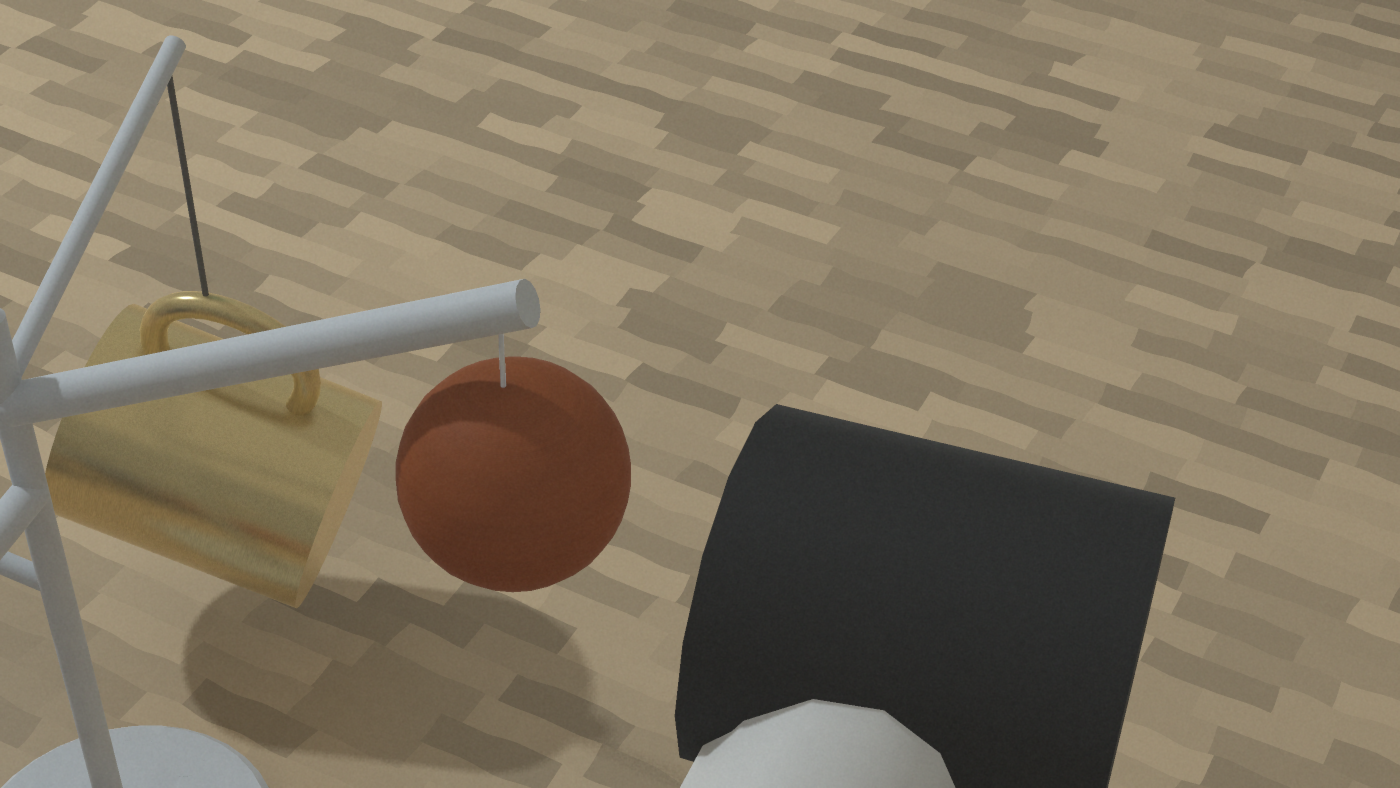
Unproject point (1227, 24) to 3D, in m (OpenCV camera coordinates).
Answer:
(0.314, -0.220, 1.240)

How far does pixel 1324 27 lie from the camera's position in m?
1.240

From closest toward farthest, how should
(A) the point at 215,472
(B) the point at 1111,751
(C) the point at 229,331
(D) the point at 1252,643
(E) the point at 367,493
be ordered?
1. (B) the point at 1111,751
2. (A) the point at 215,472
3. (D) the point at 1252,643
4. (E) the point at 367,493
5. (C) the point at 229,331

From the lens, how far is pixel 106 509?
0.770m

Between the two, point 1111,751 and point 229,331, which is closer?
point 1111,751

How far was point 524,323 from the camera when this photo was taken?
21.49 inches

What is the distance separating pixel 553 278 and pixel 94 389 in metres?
0.452

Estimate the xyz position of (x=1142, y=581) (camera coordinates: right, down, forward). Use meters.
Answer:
(0.069, 0.029, 0.327)

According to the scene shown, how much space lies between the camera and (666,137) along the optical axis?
113.5cm

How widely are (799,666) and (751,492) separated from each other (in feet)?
0.097

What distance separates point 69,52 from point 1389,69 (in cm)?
75.8

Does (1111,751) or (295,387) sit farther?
(295,387)

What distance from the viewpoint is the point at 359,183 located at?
3.596ft

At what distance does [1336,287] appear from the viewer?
104.5cm

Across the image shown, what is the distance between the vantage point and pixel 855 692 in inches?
13.06

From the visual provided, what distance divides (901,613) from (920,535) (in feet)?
0.044

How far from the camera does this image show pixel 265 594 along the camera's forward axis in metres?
0.791
